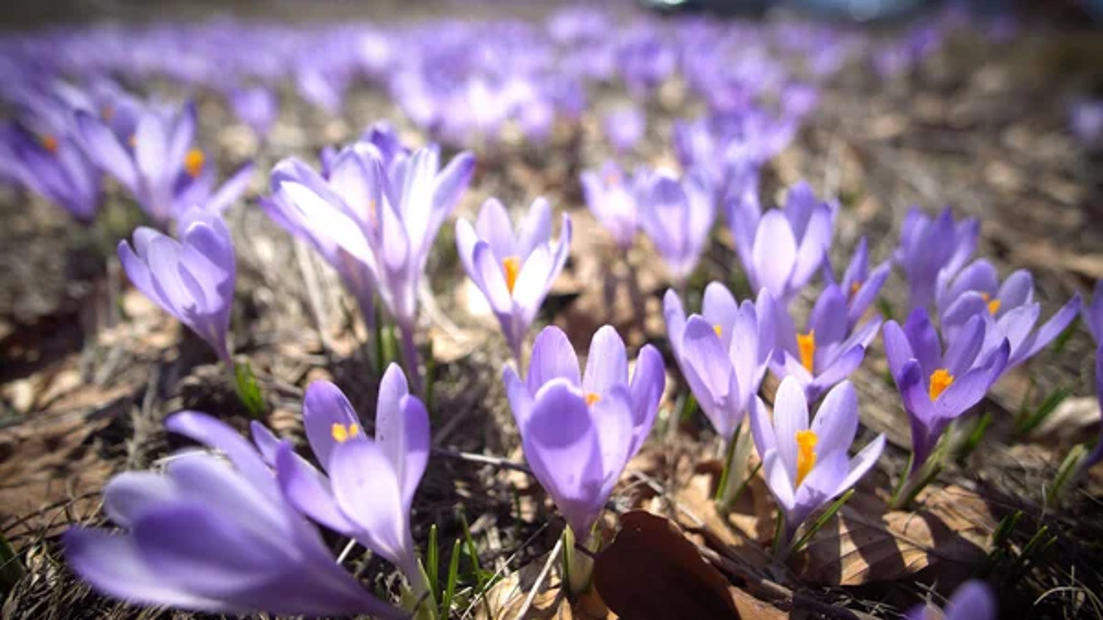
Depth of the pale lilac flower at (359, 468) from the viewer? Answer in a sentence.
Looking through the camera, the pale lilac flower at (359, 468) is about 0.142 m away.
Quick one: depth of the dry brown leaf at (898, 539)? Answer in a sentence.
Measured from the camera, the dry brown leaf at (898, 539) is 0.190 m away.
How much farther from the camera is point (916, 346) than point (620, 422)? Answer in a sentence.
The depth offset of point (916, 346) relative to point (620, 422) is 0.036 m.
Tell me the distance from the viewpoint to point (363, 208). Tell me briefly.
Point (363, 208) lies at roughly 0.199 m from the camera.
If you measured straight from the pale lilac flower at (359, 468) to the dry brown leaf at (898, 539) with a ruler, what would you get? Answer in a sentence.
The vector from the pale lilac flower at (359, 468) to the dry brown leaf at (898, 539) has a length of 0.142 m.
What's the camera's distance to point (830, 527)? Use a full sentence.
The distance between the camera and point (830, 527) comes out to 0.190 m.
